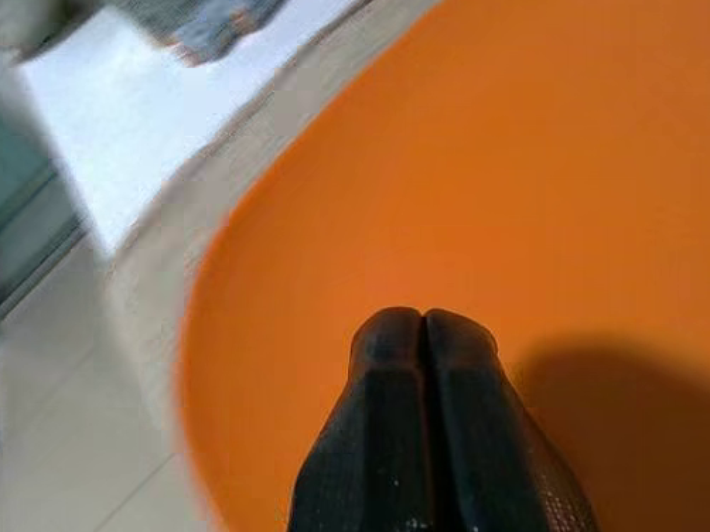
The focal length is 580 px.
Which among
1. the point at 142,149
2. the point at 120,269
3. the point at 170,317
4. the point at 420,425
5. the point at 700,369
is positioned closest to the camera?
the point at 420,425

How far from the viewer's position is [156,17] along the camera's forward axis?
1.091 feet

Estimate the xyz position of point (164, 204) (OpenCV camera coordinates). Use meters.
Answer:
(-0.078, -0.025, 0.238)

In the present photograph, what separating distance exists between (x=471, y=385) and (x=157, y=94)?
0.959ft

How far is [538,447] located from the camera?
6.5 cm

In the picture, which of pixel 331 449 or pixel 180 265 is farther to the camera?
pixel 180 265

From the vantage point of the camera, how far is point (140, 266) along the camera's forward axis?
22.0cm

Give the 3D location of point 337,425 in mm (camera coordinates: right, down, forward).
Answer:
(-2, 20, 71)

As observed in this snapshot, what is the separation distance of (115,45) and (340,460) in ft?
1.332

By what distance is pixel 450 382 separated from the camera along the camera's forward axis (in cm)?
7.1

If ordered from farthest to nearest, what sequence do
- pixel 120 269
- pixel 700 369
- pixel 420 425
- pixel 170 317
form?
pixel 120 269 → pixel 170 317 → pixel 700 369 → pixel 420 425

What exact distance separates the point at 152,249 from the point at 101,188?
3.52 inches

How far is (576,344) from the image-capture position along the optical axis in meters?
0.106

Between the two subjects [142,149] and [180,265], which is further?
[142,149]

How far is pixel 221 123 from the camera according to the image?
254 mm

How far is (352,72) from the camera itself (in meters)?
0.214

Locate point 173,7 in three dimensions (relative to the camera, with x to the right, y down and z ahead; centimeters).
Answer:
(-10.3, -14.6, 33.2)

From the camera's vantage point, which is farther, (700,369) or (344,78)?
(344,78)

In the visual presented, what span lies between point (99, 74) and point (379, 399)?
38.5 cm

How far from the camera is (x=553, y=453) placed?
6.8 cm

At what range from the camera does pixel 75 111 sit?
1.219 feet

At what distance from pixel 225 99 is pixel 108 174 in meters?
0.076

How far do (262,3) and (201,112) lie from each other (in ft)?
0.219
